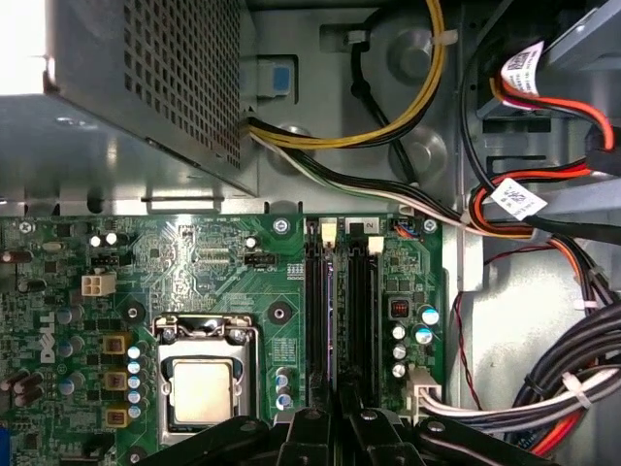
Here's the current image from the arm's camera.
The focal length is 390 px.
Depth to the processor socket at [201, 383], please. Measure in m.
0.187 metres
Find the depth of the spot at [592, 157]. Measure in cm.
11.3 centimetres
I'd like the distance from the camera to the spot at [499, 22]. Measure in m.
0.164 metres
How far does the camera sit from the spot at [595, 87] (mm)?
146 millimetres
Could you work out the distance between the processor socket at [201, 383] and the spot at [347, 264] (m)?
0.092 metres
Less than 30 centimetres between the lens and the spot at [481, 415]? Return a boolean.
true
